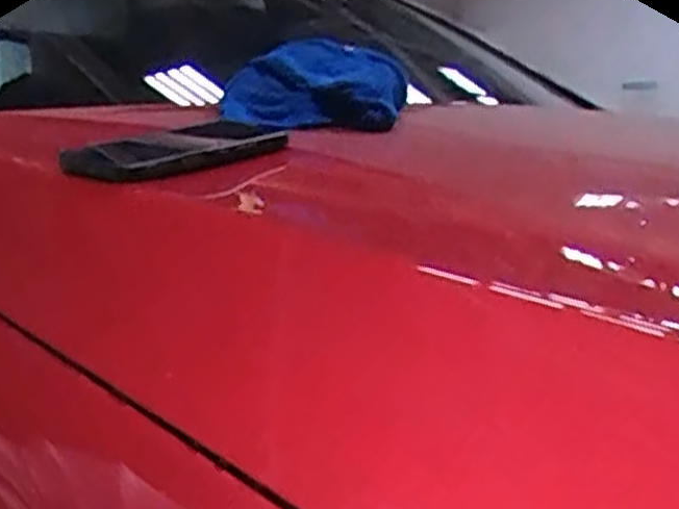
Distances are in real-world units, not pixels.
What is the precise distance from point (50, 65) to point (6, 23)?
0.539 feet

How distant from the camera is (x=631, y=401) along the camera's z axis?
388 mm

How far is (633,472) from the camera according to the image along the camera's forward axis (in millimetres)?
423

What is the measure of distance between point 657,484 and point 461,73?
1.52 meters

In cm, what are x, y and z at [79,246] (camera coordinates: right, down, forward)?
(-33.3, -1.1, 102.3)

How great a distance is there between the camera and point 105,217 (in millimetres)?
1029

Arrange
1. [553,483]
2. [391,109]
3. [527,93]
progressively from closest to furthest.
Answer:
[553,483], [391,109], [527,93]

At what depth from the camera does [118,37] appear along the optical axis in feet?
6.83

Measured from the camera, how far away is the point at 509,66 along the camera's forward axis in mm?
1773

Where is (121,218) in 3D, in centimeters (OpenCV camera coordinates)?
(-27.9, -4.7, 102.2)

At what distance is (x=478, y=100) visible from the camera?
1.80m

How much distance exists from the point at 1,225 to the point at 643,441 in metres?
0.89

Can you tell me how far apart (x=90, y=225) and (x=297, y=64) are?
0.42m

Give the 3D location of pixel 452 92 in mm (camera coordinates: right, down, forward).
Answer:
(256, -368, 1813)

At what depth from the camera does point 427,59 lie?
1777 mm

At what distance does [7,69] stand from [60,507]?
6.805 ft

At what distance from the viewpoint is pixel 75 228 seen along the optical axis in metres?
1.03

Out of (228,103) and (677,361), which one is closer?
(677,361)

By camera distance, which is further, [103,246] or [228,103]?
[103,246]

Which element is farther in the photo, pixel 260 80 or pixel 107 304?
pixel 107 304

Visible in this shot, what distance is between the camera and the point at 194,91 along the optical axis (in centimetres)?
205.1

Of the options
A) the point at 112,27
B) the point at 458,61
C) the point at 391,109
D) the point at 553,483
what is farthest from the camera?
the point at 112,27

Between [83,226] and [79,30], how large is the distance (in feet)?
4.11
